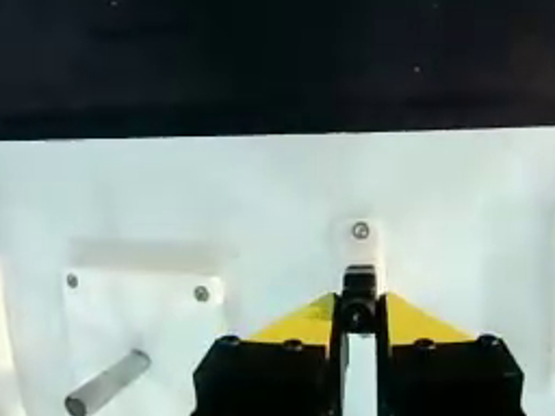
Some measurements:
What's farther from the viewpoint: the surface at (40, 274) or the surface at (373, 154)? Reply in plain English.
=> Looking at the surface at (40, 274) and the surface at (373, 154), the one further back is the surface at (40, 274).
Find the depth of the surface at (321, 61). Reply in plain English.
=> The surface at (321, 61) has a depth from the camera of 0.143 m.
What's the camera's distance to the surface at (285, 187)? Reply in plain English.
=> The camera sees the surface at (285, 187) at a depth of 0.143 m.
So how far away from us is the surface at (278, 31) in this picture? Reply in plain English.
=> From the look of it, the surface at (278, 31) is 0.145 m from the camera.
what depth is the surface at (172, 200) at
Reply in plain English.
=> The picture puts the surface at (172, 200) at a depth of 0.149 m.
